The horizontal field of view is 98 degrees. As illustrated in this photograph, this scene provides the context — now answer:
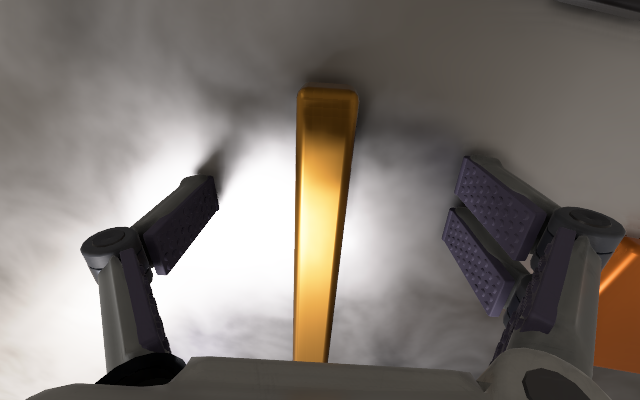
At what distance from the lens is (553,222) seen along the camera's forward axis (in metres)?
0.078

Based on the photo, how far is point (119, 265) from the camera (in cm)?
7.8

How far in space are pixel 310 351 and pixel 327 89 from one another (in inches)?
5.60

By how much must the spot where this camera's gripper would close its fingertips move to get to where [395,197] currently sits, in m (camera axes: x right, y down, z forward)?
(0.030, -0.001, 0.002)

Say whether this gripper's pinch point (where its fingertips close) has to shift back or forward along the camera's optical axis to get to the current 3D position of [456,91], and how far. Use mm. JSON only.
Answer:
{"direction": "back", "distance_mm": 21}

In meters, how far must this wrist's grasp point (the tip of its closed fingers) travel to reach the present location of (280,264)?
0.053

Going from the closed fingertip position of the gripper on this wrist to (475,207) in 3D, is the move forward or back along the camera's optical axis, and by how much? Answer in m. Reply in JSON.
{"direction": "back", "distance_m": 0.021}

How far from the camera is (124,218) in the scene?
0.147 m

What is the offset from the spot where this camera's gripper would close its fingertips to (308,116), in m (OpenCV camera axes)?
(-0.010, -0.029, -0.034)

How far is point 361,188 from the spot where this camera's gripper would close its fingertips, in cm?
1.5

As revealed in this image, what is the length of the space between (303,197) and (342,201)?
0.016 m

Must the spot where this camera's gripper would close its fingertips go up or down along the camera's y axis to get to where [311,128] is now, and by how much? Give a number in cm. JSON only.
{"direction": "up", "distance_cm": 2.5}

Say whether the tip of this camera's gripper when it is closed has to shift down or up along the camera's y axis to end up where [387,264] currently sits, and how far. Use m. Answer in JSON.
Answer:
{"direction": "down", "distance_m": 0.035}

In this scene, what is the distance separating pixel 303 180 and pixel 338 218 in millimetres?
22

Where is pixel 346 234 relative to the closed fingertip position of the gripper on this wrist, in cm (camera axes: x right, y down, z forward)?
(0.8, 1.8, 1.4)

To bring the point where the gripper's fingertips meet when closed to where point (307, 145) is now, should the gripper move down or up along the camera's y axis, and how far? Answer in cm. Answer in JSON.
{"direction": "up", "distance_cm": 2.0}

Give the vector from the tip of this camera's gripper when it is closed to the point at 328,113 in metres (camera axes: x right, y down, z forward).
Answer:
(-0.003, -0.030, -0.034)

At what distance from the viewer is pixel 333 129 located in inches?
3.88

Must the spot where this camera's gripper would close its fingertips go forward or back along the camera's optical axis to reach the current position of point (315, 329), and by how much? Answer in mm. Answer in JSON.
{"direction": "forward", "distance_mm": 22}

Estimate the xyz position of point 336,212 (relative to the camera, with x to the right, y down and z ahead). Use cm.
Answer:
(0.7, 0.5, 11.5)
